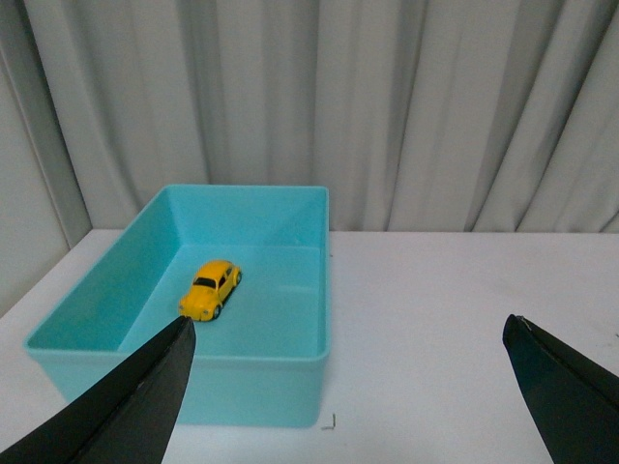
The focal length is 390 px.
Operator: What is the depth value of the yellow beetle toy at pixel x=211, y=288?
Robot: 17.9 inches.
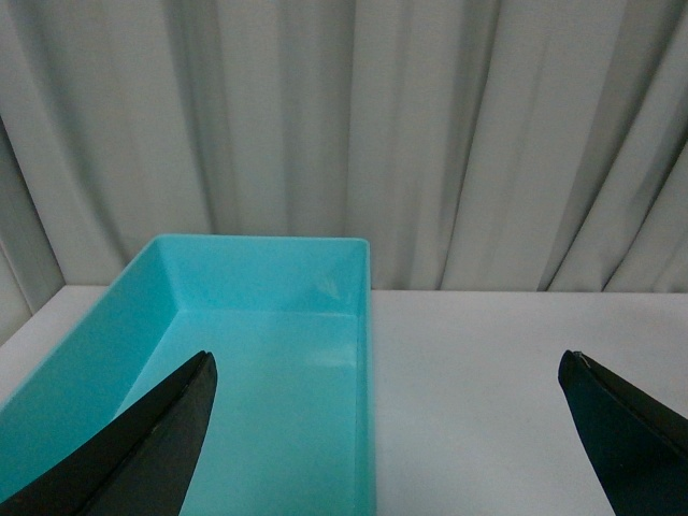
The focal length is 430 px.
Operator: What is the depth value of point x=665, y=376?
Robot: 18.0 inches.
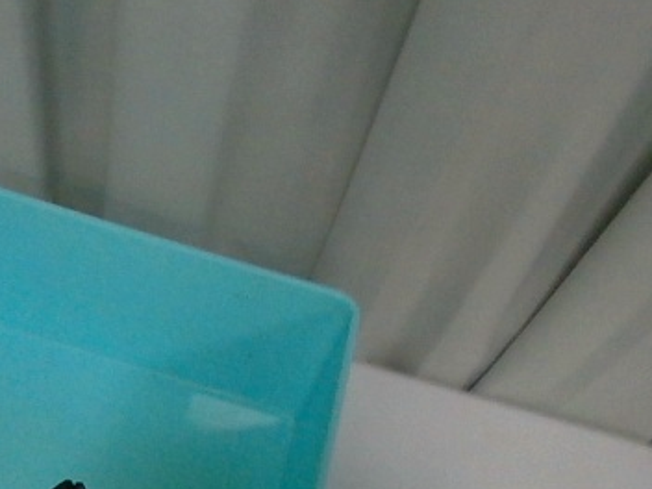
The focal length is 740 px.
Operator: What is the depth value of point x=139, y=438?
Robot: 16.2 inches.
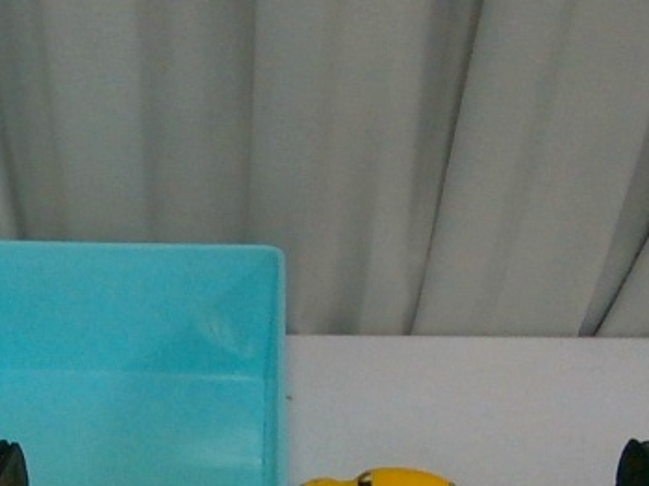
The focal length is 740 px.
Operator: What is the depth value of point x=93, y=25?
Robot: 17.2 inches.
